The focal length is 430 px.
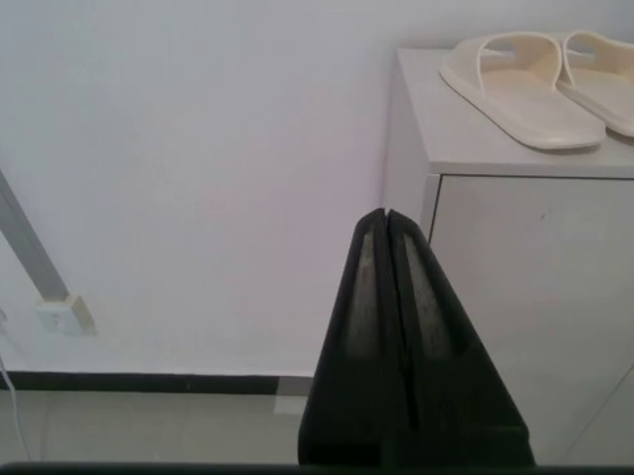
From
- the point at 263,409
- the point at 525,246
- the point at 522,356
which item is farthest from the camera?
the point at 263,409

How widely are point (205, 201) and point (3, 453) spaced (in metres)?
0.567

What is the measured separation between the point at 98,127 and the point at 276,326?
360 millimetres

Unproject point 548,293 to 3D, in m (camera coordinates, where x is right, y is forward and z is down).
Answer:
(0.173, 0.306, 0.042)

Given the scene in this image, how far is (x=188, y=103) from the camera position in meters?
0.466

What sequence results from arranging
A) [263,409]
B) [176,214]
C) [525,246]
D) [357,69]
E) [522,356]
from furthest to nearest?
[263,409] > [176,214] > [357,69] > [522,356] > [525,246]

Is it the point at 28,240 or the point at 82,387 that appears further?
the point at 82,387

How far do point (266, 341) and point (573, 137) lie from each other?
55.3cm

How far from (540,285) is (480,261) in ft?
0.188

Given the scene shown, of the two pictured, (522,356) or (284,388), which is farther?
(284,388)

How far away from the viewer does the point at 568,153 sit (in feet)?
0.805

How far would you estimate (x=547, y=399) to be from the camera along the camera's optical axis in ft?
1.292

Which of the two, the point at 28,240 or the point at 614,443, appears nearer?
the point at 614,443

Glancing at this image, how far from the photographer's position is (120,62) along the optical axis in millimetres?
444

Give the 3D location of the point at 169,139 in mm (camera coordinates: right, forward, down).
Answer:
(-163, 490, -109)

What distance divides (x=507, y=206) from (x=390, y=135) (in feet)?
0.677

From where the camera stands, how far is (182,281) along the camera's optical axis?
2.022 ft

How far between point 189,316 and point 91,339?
0.175 meters

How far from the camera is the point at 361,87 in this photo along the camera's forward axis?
17.63 inches

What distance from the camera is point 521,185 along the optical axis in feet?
0.815

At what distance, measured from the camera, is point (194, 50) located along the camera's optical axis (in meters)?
0.436

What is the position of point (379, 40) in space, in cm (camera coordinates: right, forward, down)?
(6.2, 42.3, -19.6)

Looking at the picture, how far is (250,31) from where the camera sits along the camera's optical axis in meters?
0.424
